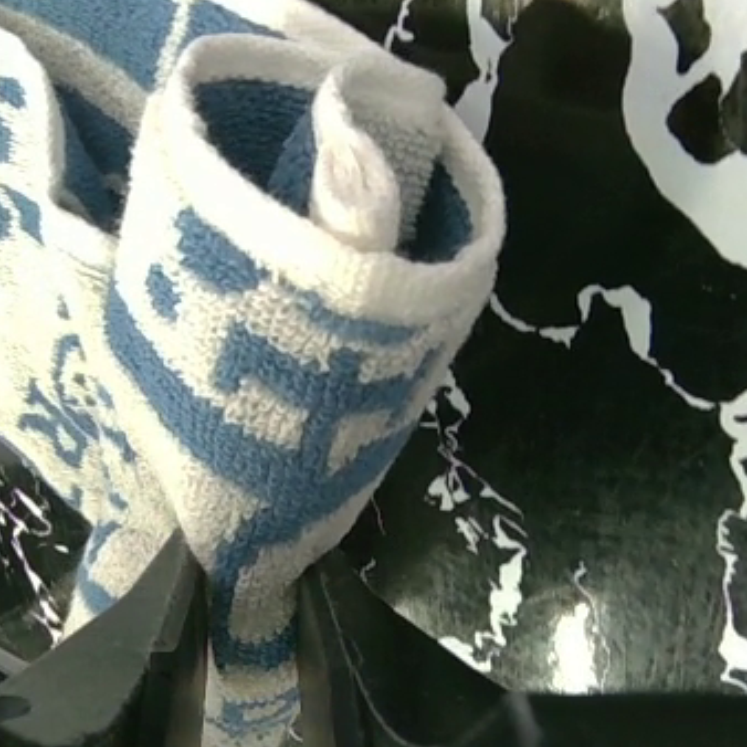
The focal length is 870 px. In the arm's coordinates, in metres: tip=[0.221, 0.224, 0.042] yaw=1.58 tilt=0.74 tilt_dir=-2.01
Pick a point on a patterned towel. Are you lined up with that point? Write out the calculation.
Patterned towel: at (175, 233)
Going straight down, the gripper lands at: (356, 459)
Error right in the picture ≈ 0.004 m
Error up in the picture ≈ 0.061 m
Picture right, in the arm's axes = (cos(yaw), sin(yaw)) = (cos(1.58), sin(1.58)) = (-0.009, 1.000)
Picture up, in the arm's axes = (-sin(yaw), cos(yaw)) = (-1.000, -0.009)
Move = error right * picture right + error up * picture up = 0.004 * (-0.009, 1.000) + 0.061 * (-1.000, -0.009) = (-0.061, 0.003) m
New position = tip + move = (0.221, 0.224) + (-0.061, 0.003) = (0.160, 0.227) m
Distance to move = sqrt((-0.061)^2 + 0.003^2) = 0.061 m
Lined up (within 0.02 m)? 0.061 >= 0.02, so no
